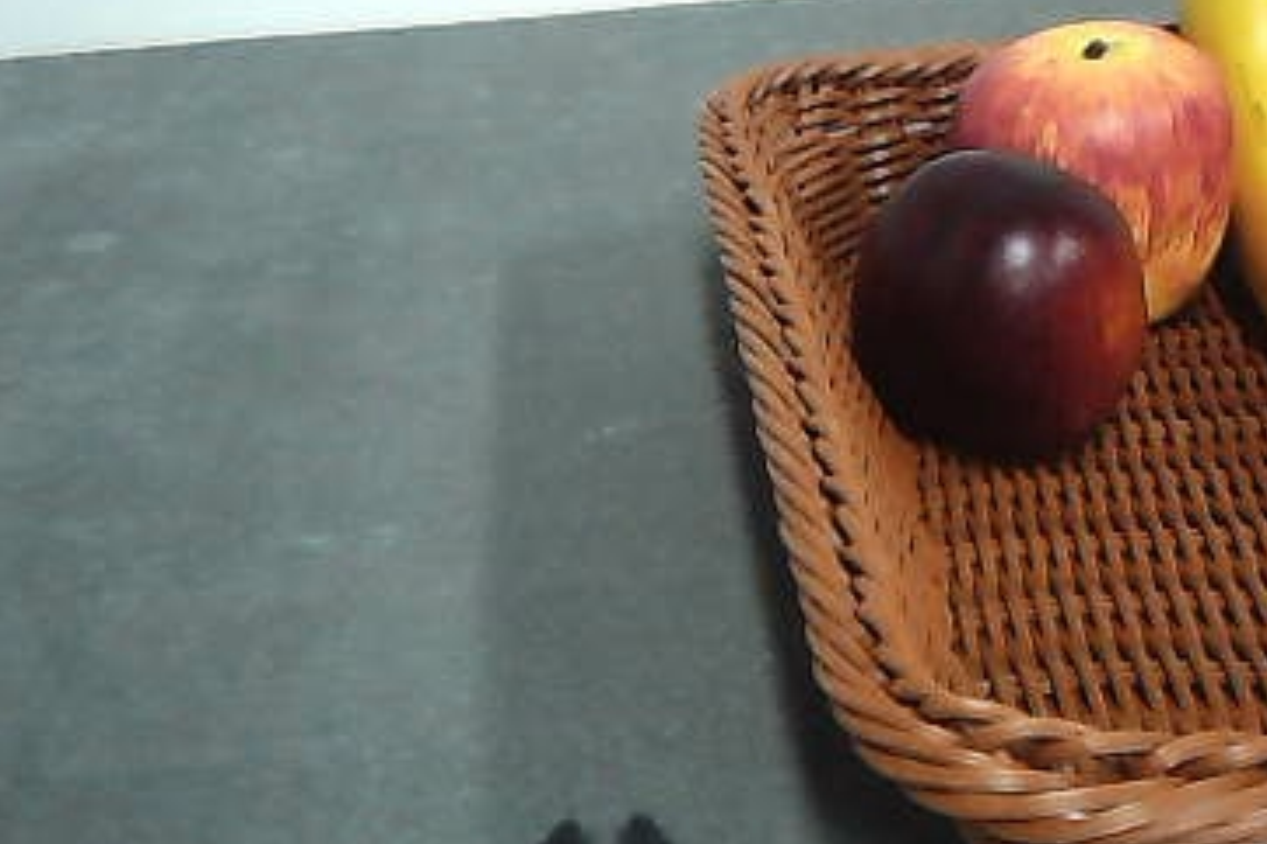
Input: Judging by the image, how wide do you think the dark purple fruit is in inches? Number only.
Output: 2.3
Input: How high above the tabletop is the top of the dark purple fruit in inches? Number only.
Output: 2.9
